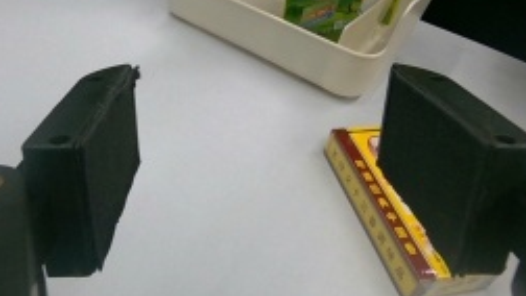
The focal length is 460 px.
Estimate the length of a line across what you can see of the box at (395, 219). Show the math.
Actual span ≈ 12.1 cm
Endpoints: (330, 137), (453, 293)
Span in pixels = sqrt((453 - 330)^2 + (293 - 137)^2) = 199 px
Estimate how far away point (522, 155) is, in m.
0.075
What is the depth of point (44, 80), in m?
0.351
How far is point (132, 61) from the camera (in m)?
0.388
